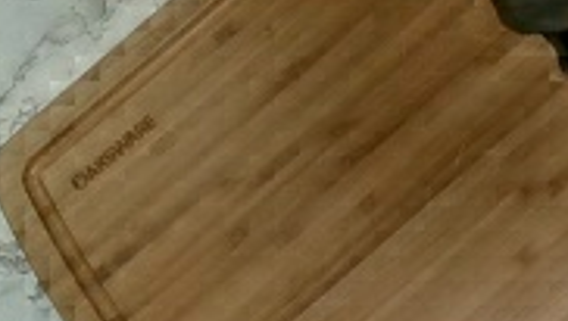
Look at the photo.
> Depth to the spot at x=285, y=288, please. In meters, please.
~0.45 m
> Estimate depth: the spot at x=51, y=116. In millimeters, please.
~504 mm
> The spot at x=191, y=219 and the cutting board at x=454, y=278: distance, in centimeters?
~13 cm
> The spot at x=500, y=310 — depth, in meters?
~0.42 m
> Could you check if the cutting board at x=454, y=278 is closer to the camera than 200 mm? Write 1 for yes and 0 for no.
0
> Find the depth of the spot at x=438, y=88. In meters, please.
~0.45 m
